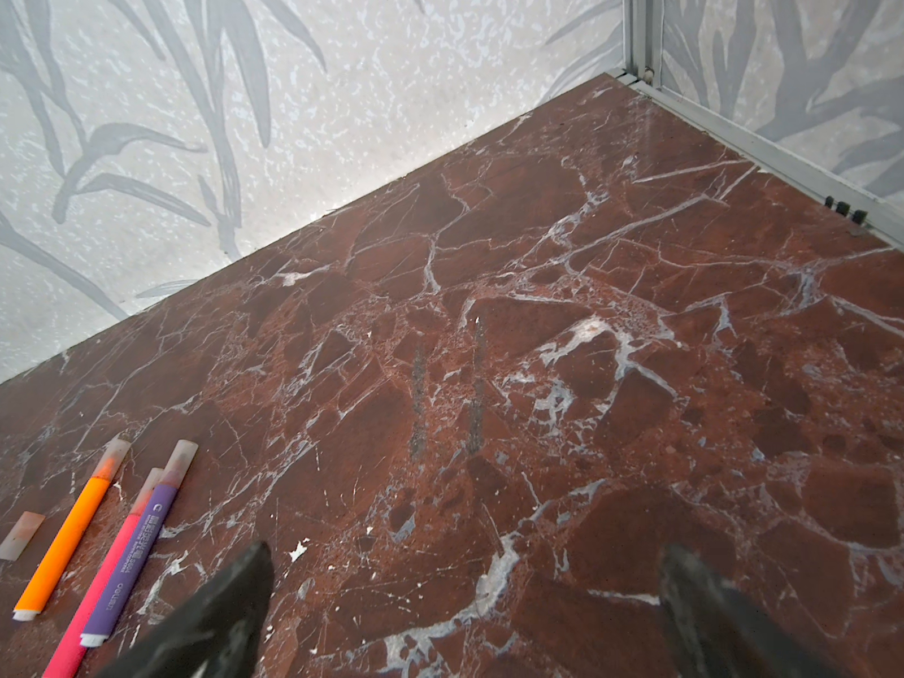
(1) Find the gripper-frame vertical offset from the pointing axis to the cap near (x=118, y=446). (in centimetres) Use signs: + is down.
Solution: 15.9
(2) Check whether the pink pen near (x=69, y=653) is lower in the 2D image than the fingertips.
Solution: yes
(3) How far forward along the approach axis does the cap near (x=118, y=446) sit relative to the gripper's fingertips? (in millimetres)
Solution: 225
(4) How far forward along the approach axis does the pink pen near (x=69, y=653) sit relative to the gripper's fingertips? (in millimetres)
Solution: 78
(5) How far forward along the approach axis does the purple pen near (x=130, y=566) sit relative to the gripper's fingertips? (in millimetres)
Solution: 118
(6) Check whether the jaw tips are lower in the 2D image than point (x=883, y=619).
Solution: no
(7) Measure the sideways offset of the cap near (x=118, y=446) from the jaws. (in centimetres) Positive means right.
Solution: -32.2
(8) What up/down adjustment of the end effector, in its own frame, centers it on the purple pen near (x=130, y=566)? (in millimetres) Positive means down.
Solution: 172
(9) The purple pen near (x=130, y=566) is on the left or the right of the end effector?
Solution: left
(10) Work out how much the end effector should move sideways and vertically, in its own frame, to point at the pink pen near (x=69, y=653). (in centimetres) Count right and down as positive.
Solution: -25.5, 19.6
